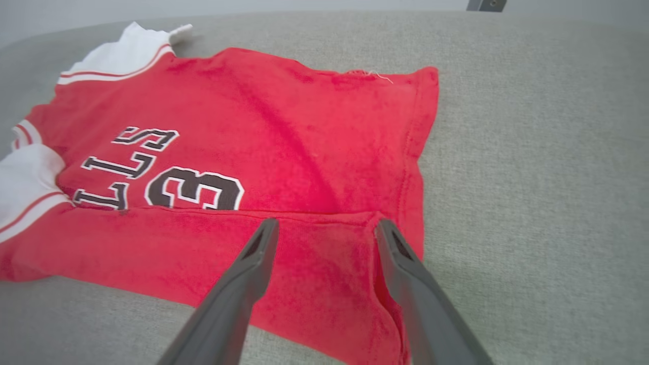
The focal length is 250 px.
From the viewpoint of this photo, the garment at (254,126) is 221 millimeters away.
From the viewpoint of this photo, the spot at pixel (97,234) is 188 millimeters away.
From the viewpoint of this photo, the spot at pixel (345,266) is 160 millimeters away.
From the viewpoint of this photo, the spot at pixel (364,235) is 159 millimeters away.
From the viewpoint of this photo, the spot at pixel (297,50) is 270 millimeters away.
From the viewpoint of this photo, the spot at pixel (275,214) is 179 millimeters away.
